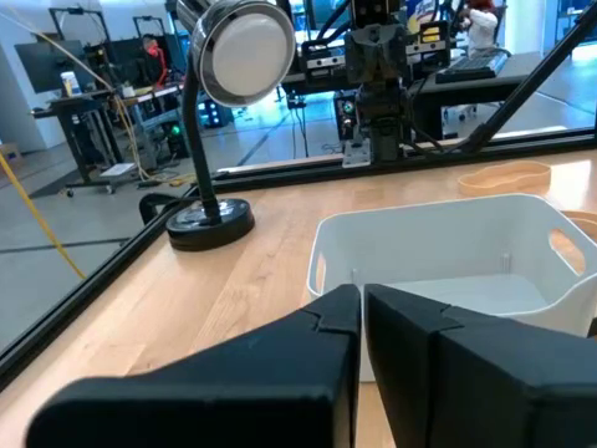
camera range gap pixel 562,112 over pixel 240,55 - 2.78 meters
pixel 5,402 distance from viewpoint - 0.35 meters
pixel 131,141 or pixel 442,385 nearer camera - Pixel 442,385
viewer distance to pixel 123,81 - 4.02 meters
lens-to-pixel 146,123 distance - 4.10 meters
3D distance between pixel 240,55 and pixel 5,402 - 0.40 meters
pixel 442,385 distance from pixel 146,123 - 4.44 meters
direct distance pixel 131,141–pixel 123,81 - 0.58 meters
